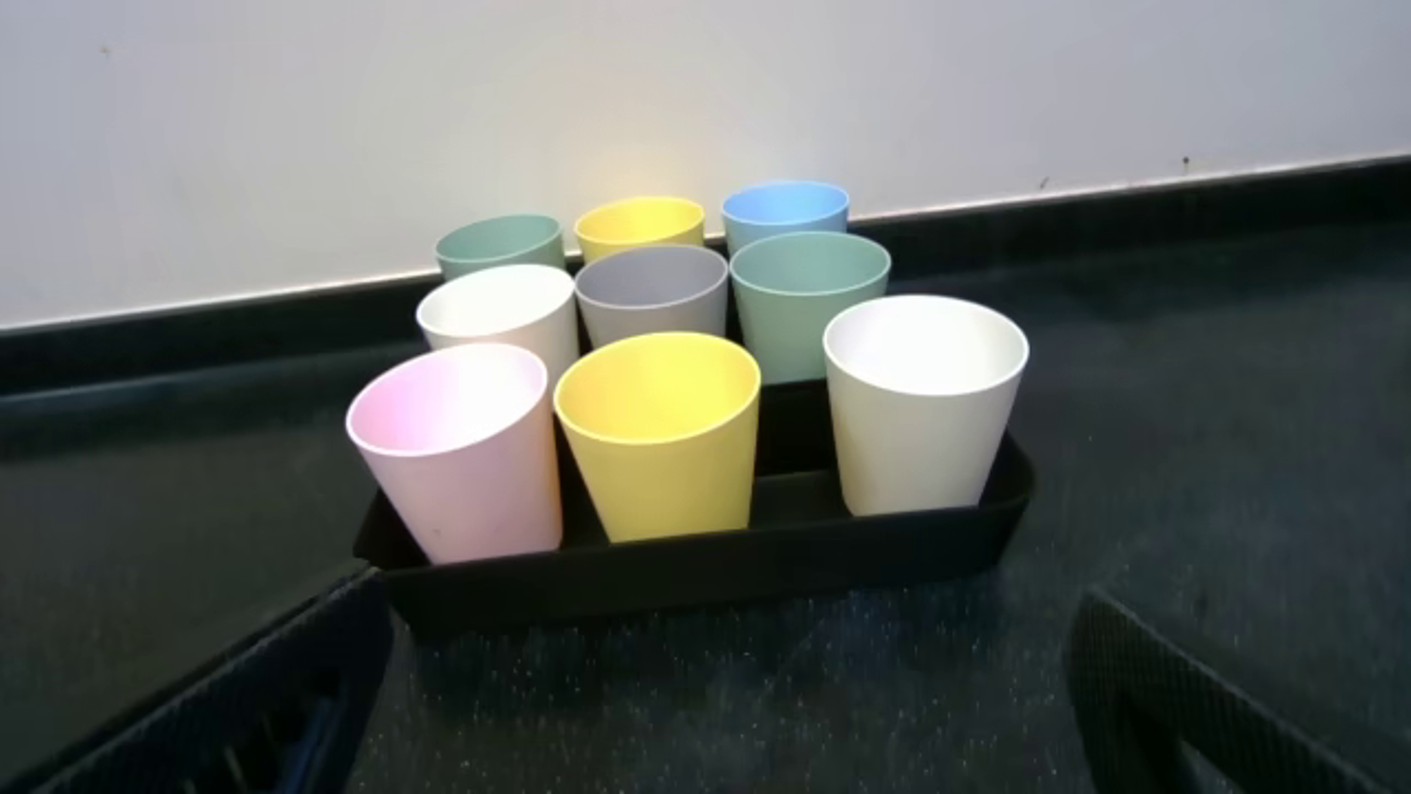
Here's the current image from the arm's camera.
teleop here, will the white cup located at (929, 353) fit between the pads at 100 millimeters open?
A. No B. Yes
B
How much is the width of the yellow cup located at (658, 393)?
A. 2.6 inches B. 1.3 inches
A
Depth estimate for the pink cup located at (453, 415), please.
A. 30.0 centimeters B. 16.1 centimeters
A
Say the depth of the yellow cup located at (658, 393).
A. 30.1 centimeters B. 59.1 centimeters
A
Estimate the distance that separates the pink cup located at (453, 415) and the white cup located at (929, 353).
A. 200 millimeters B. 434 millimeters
A
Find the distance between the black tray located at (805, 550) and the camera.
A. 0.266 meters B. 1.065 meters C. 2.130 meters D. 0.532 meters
A
